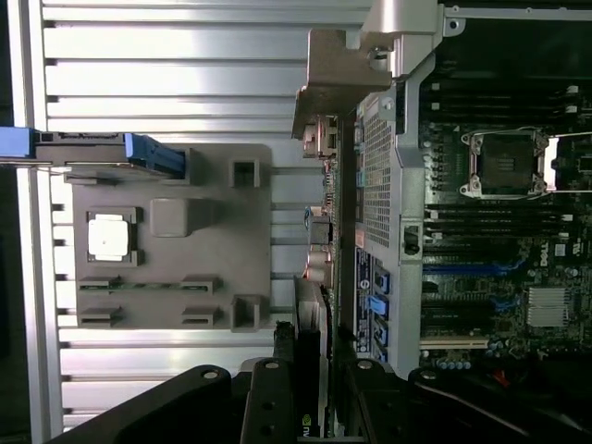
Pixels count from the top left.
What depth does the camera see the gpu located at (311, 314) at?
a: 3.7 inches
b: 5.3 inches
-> b
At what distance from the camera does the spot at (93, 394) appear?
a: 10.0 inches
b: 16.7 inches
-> b
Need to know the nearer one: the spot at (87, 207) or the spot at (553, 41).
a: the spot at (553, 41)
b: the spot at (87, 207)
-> a
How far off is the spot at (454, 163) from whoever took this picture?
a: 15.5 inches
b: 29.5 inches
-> a
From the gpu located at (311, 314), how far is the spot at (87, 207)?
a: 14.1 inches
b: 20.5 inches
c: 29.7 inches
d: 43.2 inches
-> a
